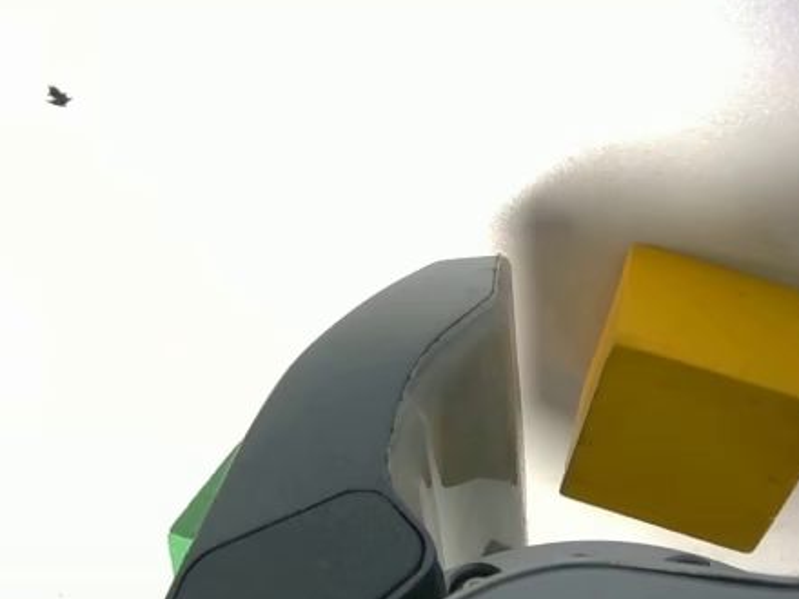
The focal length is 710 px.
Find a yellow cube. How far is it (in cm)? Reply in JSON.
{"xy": [710, 402], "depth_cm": 12.3}
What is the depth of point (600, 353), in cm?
15.2
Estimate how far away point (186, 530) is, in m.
0.188
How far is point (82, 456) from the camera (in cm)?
24.6
